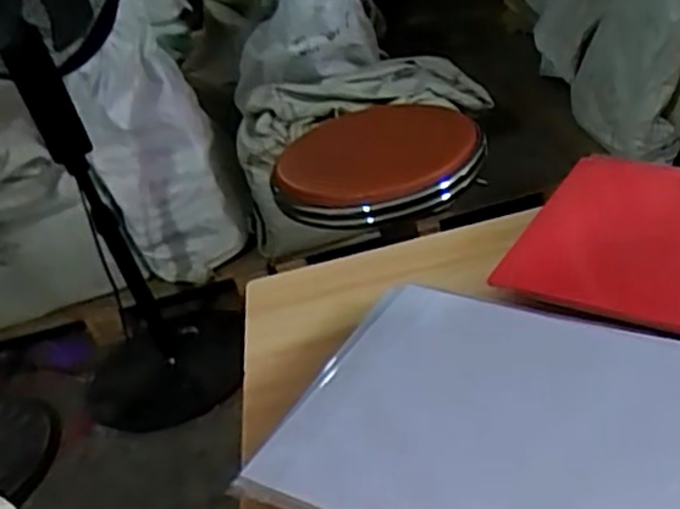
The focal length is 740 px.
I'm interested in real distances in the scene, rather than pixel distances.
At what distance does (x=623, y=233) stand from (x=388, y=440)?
0.269m

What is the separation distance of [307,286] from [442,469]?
0.267m

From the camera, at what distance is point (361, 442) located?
0.533m

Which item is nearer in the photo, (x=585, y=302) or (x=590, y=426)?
(x=590, y=426)

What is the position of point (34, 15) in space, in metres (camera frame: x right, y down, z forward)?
(-0.518, -0.429, 1.469)

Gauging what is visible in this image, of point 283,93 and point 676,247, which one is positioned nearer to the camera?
point 676,247

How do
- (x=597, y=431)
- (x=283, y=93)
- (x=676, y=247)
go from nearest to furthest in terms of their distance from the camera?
(x=597, y=431) < (x=676, y=247) < (x=283, y=93)

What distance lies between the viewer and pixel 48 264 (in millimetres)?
2057

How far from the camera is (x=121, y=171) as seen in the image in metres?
1.988

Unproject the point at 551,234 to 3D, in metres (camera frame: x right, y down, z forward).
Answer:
(0.195, -0.018, 0.661)

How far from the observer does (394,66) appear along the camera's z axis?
81.90 inches

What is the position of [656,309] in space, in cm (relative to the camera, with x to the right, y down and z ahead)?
(24.7, 4.4, 54.6)

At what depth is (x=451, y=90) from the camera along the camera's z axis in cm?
200.2

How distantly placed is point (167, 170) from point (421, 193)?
1.147 metres

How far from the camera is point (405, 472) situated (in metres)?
0.505

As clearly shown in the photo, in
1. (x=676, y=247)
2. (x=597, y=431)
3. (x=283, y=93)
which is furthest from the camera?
(x=283, y=93)

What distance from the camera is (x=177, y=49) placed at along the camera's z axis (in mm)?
2659

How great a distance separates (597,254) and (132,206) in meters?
1.573

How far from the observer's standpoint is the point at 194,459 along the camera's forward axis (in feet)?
5.873

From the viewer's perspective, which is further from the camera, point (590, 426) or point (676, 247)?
point (676, 247)

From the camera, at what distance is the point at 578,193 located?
688 millimetres

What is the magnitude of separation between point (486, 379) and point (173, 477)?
1.387 metres

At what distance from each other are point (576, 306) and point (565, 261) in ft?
0.190
